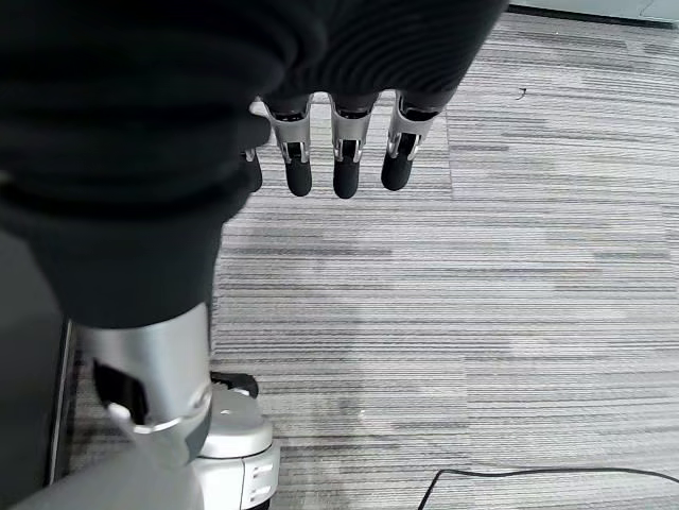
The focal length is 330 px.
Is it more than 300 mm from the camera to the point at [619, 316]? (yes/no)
Yes.
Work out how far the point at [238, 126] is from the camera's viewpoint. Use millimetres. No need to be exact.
65 mm.
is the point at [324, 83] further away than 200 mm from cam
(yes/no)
No.
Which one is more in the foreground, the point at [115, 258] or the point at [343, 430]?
The point at [115, 258].
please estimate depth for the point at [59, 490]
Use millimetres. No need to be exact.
167 mm.
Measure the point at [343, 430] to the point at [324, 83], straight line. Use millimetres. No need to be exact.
585 mm.
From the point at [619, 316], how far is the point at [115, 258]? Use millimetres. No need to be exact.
831 mm.
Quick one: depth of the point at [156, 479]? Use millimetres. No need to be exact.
182 mm.
